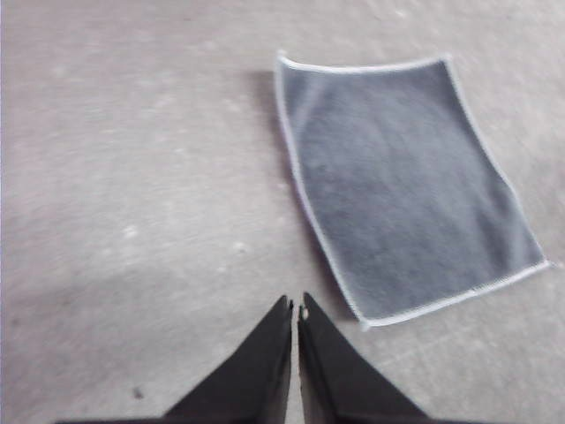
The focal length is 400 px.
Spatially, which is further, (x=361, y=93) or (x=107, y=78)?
(x=361, y=93)

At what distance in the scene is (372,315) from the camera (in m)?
0.307

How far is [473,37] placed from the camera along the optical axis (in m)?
0.528

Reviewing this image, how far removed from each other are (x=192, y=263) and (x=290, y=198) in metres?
0.097

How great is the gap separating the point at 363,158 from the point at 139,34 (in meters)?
0.237

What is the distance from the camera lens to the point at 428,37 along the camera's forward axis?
0.499 metres

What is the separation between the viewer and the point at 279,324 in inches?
4.19

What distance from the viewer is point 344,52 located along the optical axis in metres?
0.442

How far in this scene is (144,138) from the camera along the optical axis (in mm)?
326

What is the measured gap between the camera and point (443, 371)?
1.010 ft

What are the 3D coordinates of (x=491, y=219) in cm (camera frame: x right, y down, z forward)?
(19.1, 0.8, 38.9)

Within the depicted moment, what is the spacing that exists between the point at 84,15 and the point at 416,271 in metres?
0.371

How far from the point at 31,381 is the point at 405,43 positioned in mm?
481

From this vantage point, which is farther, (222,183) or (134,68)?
(134,68)

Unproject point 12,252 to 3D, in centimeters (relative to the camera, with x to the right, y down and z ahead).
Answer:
(-18.3, 2.7, 26.2)

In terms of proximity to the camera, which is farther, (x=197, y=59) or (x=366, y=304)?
(x=197, y=59)

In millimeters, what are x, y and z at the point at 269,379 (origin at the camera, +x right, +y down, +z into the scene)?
(-5, 34, 81)

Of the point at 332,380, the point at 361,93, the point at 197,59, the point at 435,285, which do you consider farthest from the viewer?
the point at 361,93

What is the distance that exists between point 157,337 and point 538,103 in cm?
50.9

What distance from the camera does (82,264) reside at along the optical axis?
27.1cm

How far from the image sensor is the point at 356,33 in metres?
0.462

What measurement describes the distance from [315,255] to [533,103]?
374 mm

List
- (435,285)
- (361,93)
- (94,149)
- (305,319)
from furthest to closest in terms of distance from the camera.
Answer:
(361,93) → (435,285) → (94,149) → (305,319)
